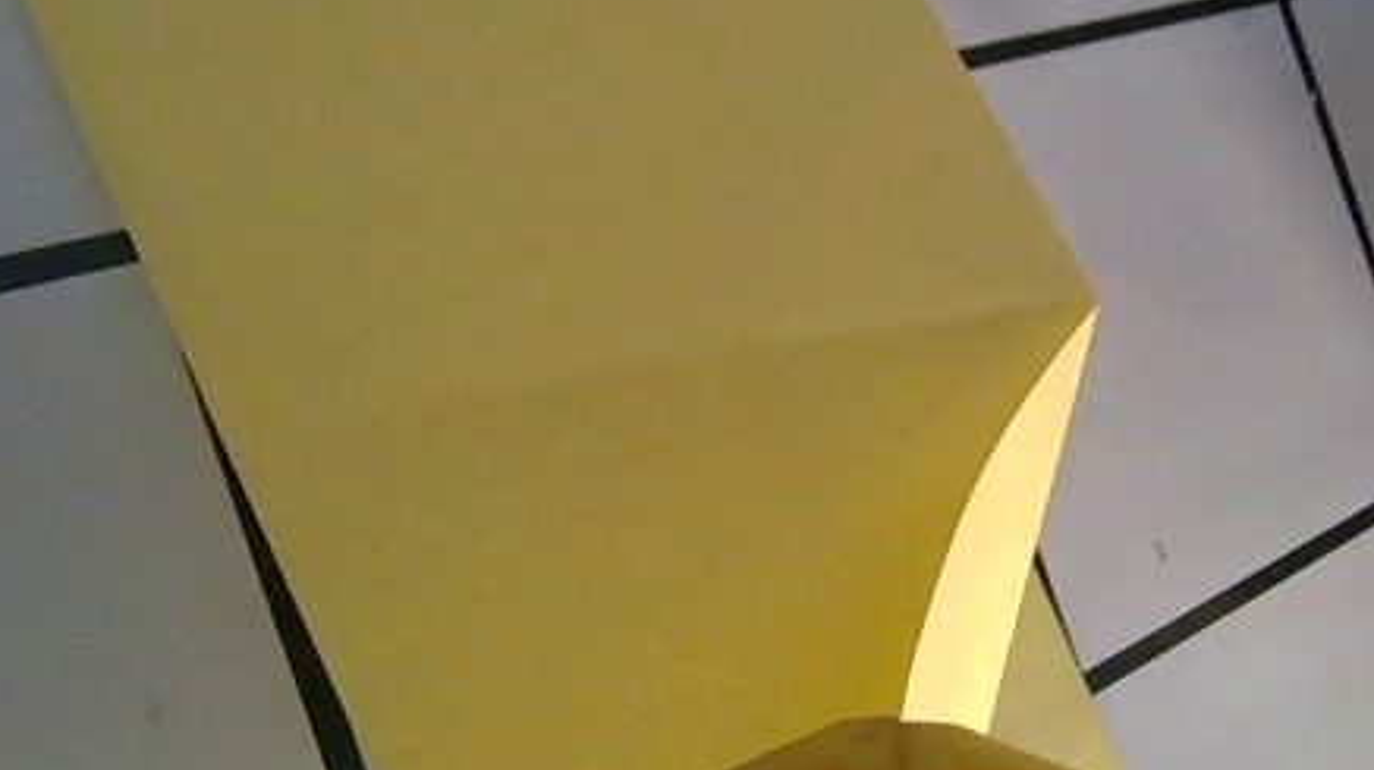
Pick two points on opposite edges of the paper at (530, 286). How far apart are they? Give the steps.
True span ~ 10.2 cm
Endpoints: (221, 427), (968, 88)
Apparent span = sqrt((968 - 221)**2 + (427 - 88)**2) = 820 px
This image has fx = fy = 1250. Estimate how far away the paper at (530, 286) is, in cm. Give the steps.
Depth = focal length * true span / apparent span = 1250 * 10.2 / 820 = 15.5 cm
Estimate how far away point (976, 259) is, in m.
0.158
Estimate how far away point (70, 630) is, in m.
0.131
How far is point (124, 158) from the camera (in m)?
0.141
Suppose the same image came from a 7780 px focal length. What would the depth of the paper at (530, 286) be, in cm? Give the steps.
Depth = focal length * true span / apparent span = 7780 * 10.2 / 820 = 96.8 cm
